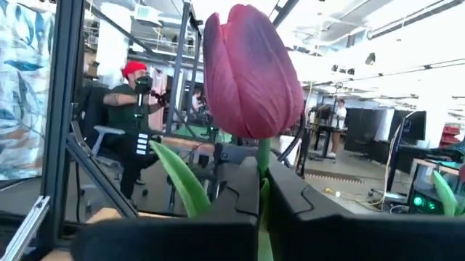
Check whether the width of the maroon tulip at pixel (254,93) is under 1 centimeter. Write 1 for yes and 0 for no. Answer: 0
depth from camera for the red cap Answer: Looks like 216.3 centimeters.
